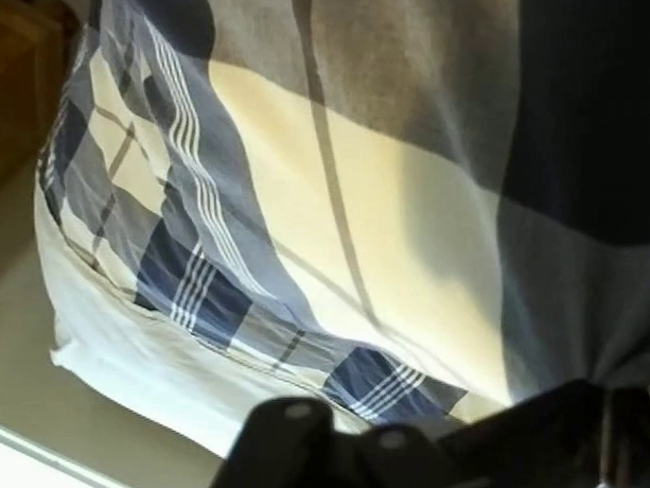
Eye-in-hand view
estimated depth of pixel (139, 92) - 0.87 m
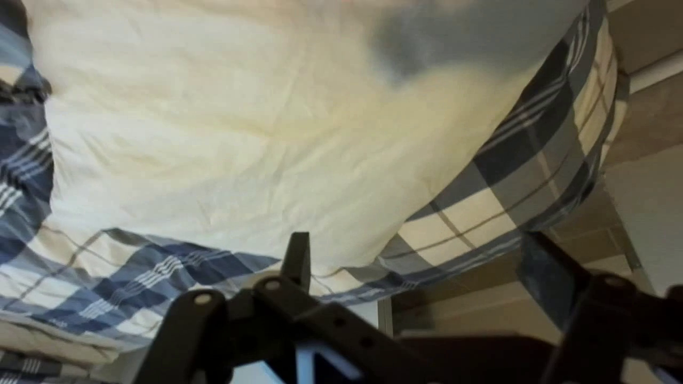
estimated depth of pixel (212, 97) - 0.33 m
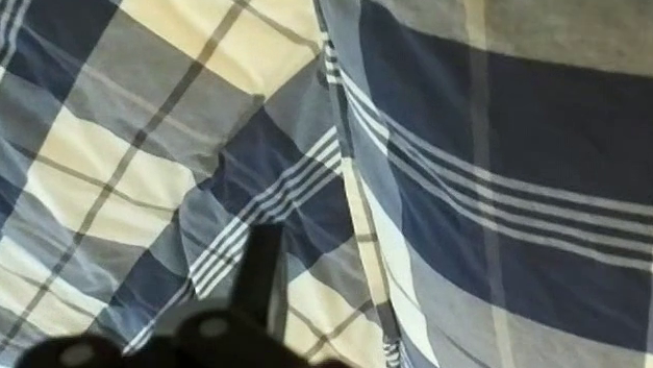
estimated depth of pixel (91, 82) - 0.69 m
